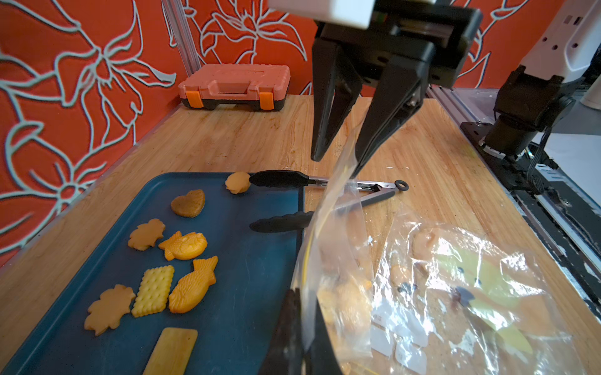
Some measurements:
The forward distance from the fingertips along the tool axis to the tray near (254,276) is 0.116 meters.
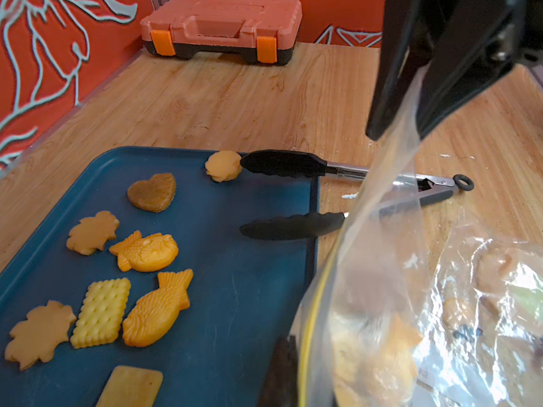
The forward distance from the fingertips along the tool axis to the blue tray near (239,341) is 0.092 meters.
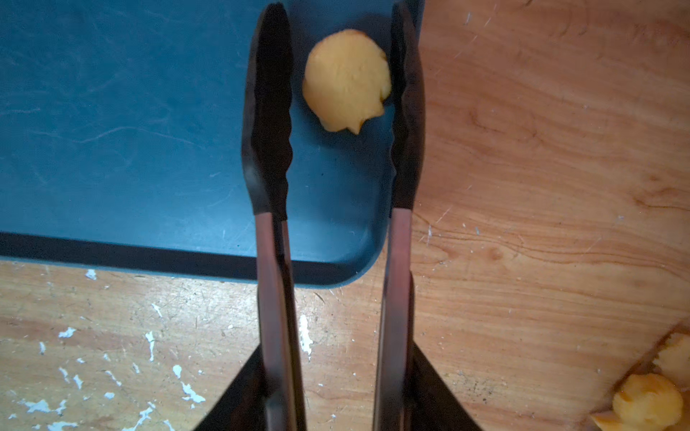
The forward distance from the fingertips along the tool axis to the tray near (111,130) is 0.071 meters.
